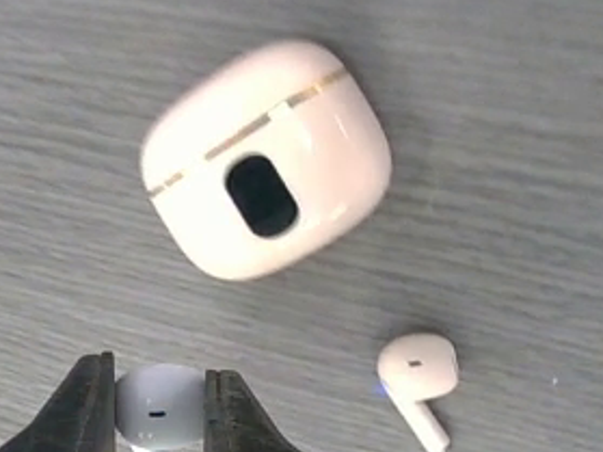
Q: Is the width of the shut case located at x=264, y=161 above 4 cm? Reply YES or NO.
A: YES.
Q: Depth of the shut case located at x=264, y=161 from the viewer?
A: Around 18 cm.
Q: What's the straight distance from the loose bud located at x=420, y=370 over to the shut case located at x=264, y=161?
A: Around 6 cm.
